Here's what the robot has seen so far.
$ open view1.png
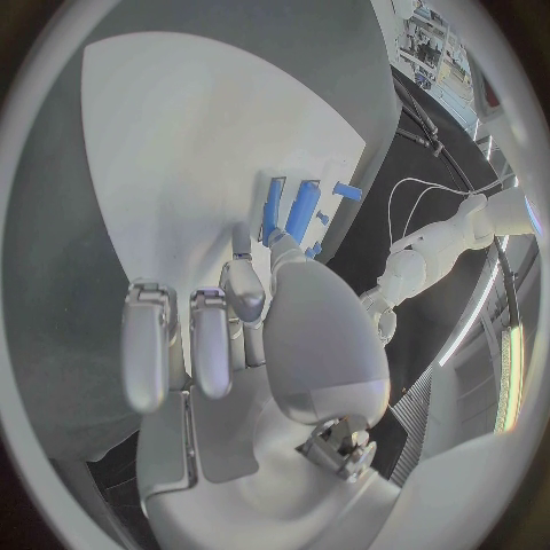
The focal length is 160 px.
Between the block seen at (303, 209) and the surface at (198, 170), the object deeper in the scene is the block seen at (303, 209).
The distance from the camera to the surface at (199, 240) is 11.2 cm.
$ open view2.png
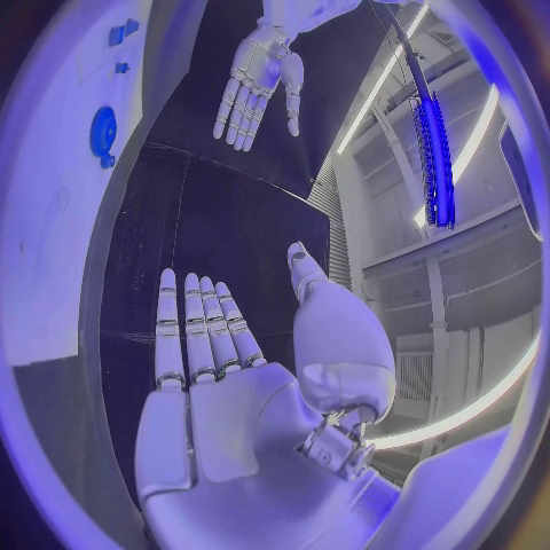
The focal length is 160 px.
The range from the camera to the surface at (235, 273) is 81.1 cm.
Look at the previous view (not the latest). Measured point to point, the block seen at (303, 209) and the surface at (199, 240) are 9.9 cm apart.
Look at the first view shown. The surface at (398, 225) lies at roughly 50.2 cm from the camera.
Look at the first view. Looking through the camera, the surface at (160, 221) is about 8.0 cm away.
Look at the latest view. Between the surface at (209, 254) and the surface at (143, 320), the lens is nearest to the surface at (143, 320).
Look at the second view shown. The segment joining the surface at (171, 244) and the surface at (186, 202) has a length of 19.7 cm.
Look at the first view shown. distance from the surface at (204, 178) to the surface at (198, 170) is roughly 0.7 cm
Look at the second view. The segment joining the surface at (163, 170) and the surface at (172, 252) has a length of 37.2 cm.
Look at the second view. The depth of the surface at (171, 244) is 65.6 cm.
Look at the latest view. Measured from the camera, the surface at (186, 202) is 70.5 cm away.
